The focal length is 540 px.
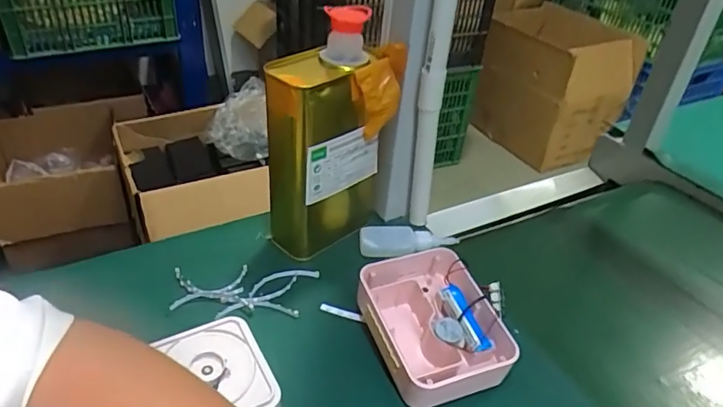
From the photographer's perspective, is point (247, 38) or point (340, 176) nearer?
point (340, 176)

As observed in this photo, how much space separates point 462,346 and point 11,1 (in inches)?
55.01

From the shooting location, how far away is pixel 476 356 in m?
0.456

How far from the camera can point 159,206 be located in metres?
1.251

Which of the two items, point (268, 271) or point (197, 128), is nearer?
point (268, 271)

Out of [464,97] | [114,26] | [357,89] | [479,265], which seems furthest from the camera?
[464,97]

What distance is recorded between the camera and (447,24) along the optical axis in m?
0.489

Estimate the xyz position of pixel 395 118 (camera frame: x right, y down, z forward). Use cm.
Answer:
(3.3, -8.3, 53.3)

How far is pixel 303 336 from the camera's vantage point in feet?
1.649

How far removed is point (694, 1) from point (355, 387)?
62.8cm

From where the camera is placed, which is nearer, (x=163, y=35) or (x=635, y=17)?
(x=163, y=35)

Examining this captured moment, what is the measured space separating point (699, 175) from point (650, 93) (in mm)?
133

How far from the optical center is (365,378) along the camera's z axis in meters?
0.465

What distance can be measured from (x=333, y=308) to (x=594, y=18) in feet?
6.666

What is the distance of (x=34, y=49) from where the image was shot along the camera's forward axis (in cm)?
136.6

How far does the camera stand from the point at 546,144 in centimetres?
204.8

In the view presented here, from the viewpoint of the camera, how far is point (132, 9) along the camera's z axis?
4.871ft

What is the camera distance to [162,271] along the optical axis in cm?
53.4

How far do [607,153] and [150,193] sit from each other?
3.079 feet

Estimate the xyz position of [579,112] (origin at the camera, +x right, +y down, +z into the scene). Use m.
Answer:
(0.775, -0.326, 1.975)

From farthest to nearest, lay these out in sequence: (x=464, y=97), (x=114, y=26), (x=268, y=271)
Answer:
(x=464, y=97)
(x=114, y=26)
(x=268, y=271)

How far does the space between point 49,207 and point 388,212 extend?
1.158 meters

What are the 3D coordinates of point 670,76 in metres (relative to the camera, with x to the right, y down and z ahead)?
(0.410, -0.168, 0.744)
